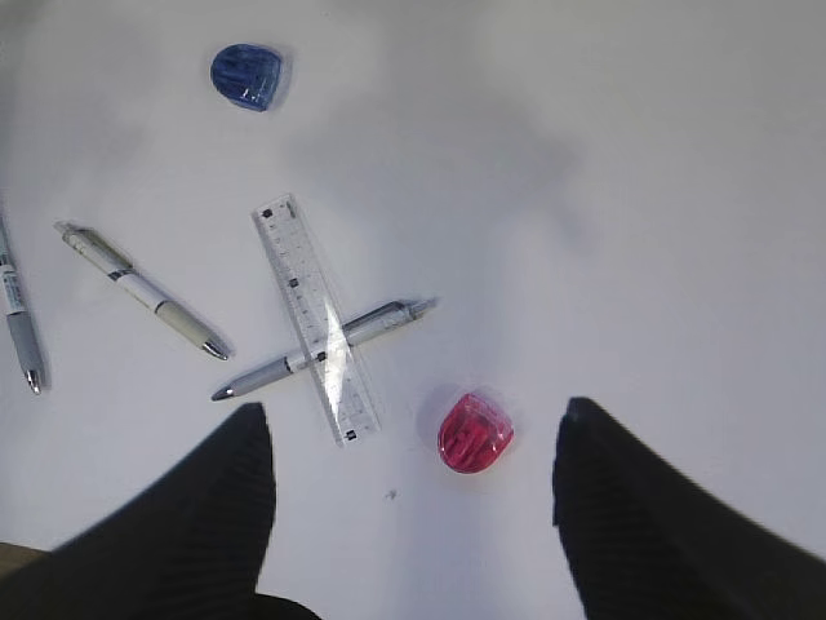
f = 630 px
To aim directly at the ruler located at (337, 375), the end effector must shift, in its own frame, down.
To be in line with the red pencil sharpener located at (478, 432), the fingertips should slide 43 millimeters to the right.
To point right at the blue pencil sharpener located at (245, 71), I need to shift 96 millimeters to the left and 30 millimeters up.
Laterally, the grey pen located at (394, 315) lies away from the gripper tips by 5 millimeters to the left.
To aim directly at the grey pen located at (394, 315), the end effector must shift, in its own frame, down.
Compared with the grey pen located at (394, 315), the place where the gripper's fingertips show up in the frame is lower.
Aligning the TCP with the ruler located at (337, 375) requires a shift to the left.
